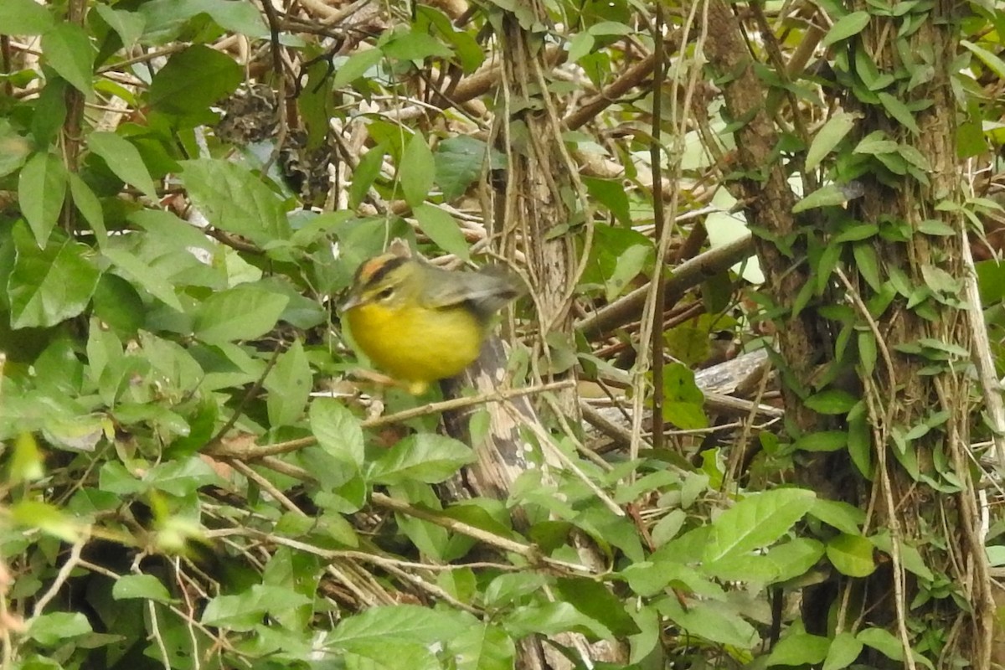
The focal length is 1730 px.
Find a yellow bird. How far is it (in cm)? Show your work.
Position in the image: (422, 316)
Opposite edges: (350, 320), (521, 291)
Size in pixels = sqrt((521 - 350)^2 + (320 - 291)^2) = 173 px
Real size: about 12.8 cm
Distance from the camera = focal length * real size / size in pixels = 1730 * 12.8 / 173 = 128.0 cm
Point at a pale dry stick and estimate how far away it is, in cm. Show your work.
Position in the image: (381, 422)
Opposite edges: (203, 452), (571, 379)
Size in pixels = sqrt((571 - 203)^2 + (452 - 379)^2) = 375 px
Real size: about 21.0 cm
Distance from the camera = focal length * real size / size in pixels = 1730 * 21.0 / 375 = 96.9 cm
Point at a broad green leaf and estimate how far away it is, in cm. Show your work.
Position in the image: (397, 627)
Opposite edges: (328, 633), (476, 619)
Size in pixels = sqrt((476 - 328)^2 + (633 - 619)^2) = 149 px
Real size: about 7.6 cm
Distance from the camera = focal length * real size / size in pixels = 1730 * 7.6 / 149 = 88.2 cm
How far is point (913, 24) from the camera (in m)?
1.159
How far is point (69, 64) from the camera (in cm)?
94.7
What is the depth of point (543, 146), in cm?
124.9
